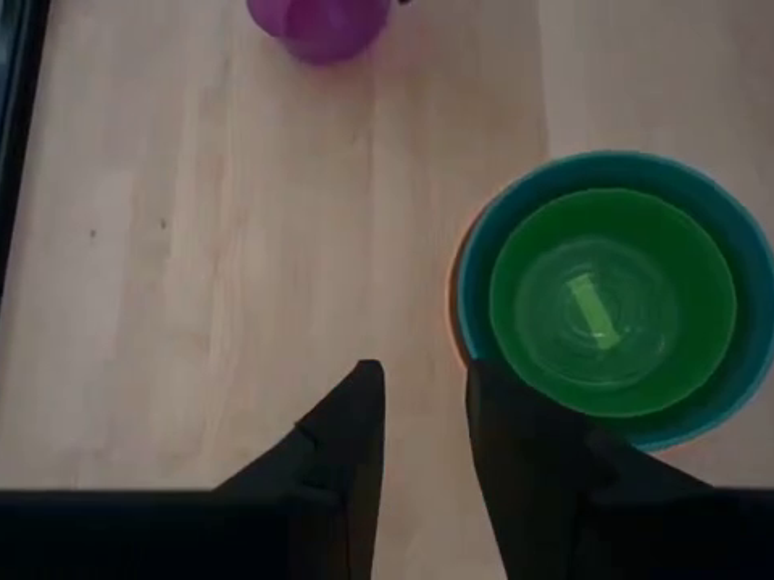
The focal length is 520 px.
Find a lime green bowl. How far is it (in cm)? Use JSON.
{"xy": [613, 298], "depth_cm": 29.8}
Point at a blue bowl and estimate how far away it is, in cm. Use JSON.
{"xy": [649, 174], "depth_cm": 26.9}
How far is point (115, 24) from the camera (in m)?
0.492
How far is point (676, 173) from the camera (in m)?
0.263
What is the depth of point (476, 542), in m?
0.327
